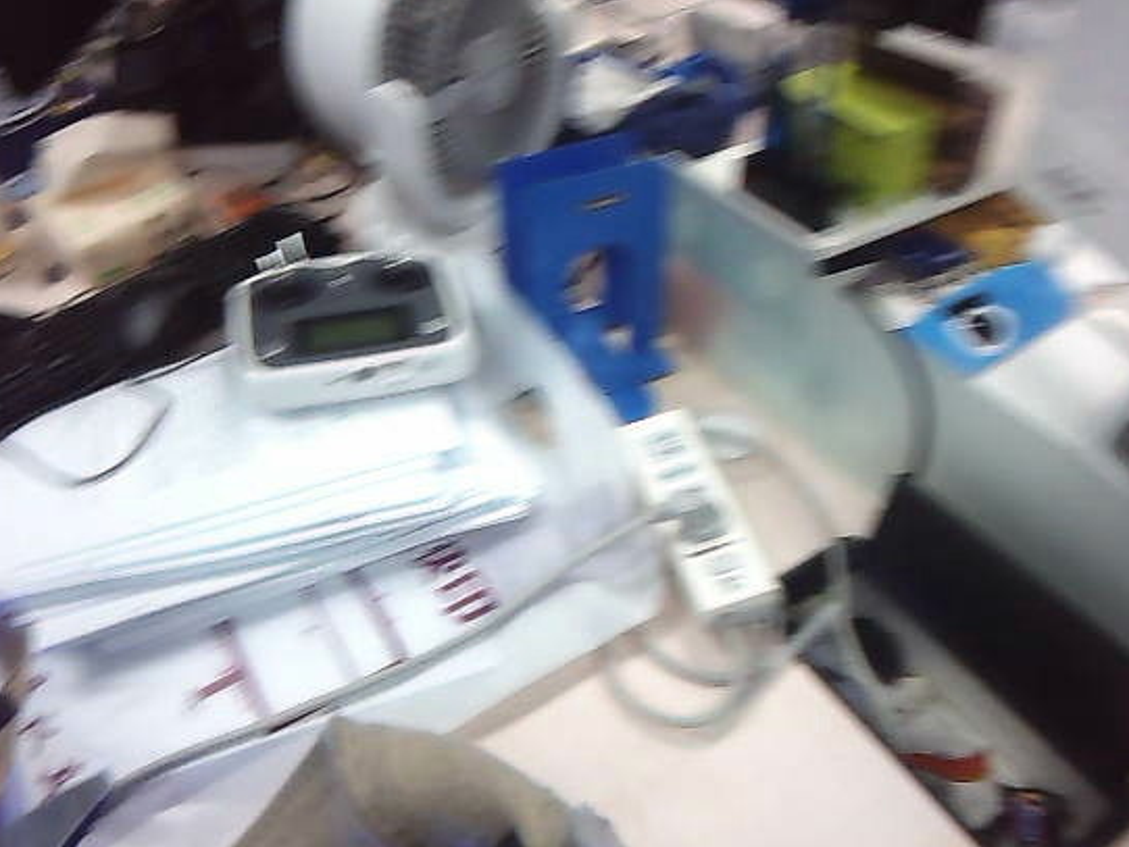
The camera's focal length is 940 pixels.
> Going from the top of the image toward the bottom, which do you get to later: the power strip or the white fan?
A: the power strip
B: the white fan
A
> A mislabeled point sits on the power strip although it was supposed to mark the white fan. Is the mistake an offset to the left or right?
A: right
B: left
A
> Suppose the white fan and the power strip trade spots. Would the white fan then be the one farther left in the image?
A: no
B: yes
A
